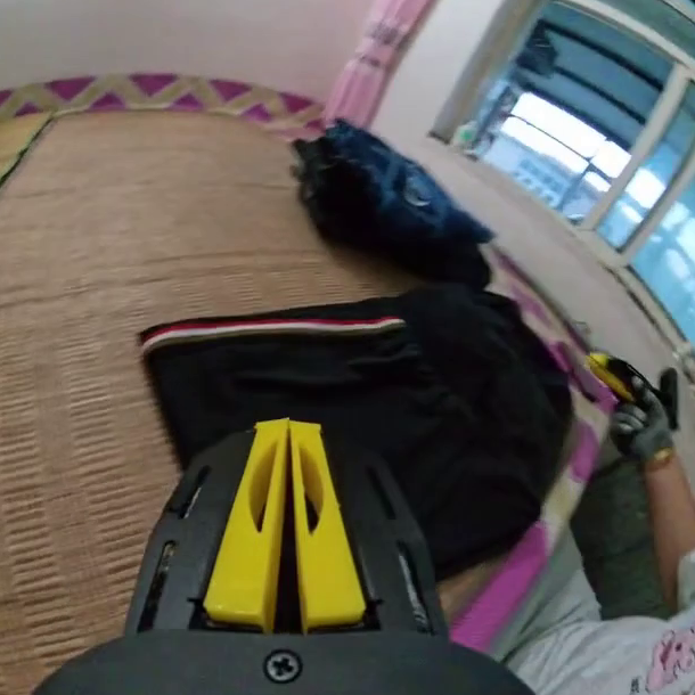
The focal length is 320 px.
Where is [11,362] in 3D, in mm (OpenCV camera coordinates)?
(-291, -6, 183)

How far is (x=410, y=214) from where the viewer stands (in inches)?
20.83

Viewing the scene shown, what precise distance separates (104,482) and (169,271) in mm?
263

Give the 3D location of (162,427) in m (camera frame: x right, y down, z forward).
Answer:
(-0.144, 0.058, 0.216)

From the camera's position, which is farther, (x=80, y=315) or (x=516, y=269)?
(x=516, y=269)

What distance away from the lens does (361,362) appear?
13.16 inches

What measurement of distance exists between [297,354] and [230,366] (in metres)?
0.068

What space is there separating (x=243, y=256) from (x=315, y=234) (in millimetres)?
184

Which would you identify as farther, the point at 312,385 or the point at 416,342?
the point at 416,342

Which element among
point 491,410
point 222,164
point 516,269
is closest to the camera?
point 491,410

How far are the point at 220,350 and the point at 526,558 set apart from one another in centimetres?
40.5

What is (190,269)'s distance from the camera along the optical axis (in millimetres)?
365

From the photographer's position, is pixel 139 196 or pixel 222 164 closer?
pixel 139 196

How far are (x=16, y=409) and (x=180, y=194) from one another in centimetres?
48.7

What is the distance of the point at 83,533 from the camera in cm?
13.6

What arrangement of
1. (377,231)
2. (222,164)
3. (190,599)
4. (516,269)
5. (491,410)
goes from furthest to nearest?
1. (516,269)
2. (222,164)
3. (377,231)
4. (491,410)
5. (190,599)

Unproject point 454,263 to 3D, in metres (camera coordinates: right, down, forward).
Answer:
(0.210, -0.169, 0.623)

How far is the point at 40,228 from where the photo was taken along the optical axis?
12.40 inches

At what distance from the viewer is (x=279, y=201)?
2.113 feet

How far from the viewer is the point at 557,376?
567mm

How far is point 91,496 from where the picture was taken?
0.156 metres

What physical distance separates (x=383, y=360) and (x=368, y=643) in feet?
1.015

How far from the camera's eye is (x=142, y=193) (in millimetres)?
478
